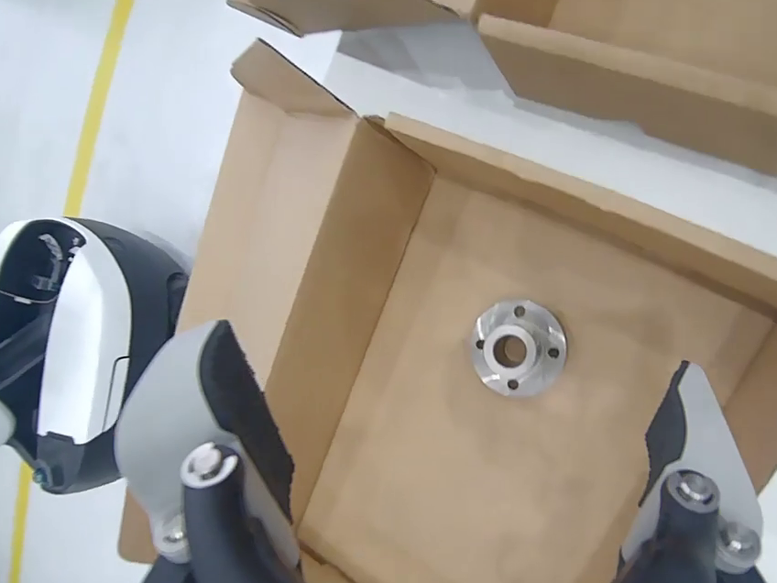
Q1. How far away from the viewer does the silver round flange located at (519, 340) sit?
A1. In camera coordinates, the silver round flange located at (519, 340) has a depth of 251 mm.

Q2. Width across the silver round flange located at (519, 340), please.
A2. The silver round flange located at (519, 340) is roughly 55 mm across.

